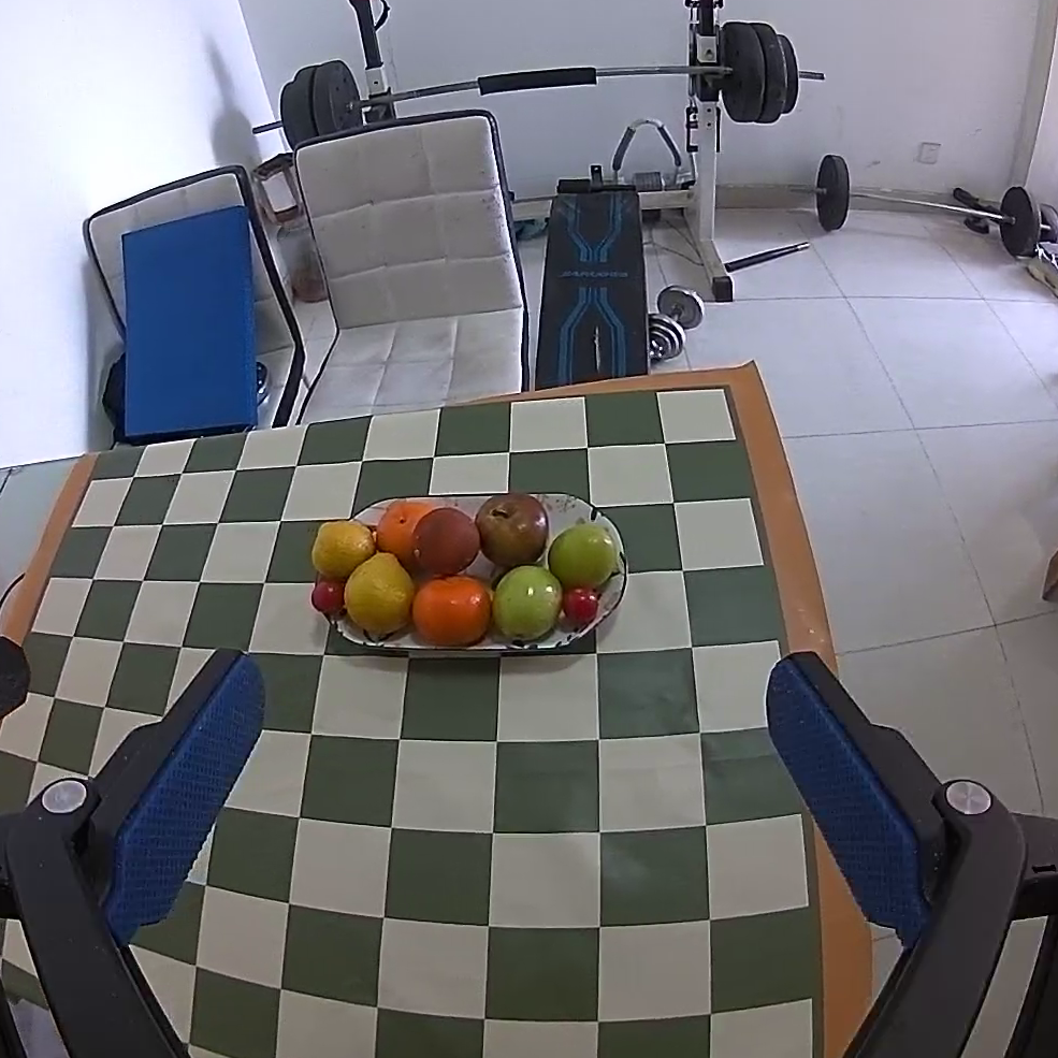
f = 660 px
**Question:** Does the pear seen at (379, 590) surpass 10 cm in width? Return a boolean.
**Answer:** false

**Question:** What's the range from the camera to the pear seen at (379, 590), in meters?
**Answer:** Maybe 0.518 m.

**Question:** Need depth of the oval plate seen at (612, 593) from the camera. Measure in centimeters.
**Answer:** 53.2 cm, roughly.

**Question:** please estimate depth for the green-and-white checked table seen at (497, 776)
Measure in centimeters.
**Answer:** It's roughly 46.8 cm from the lens.

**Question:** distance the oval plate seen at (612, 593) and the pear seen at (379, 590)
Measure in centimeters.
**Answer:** Roughly 18.9 cm.

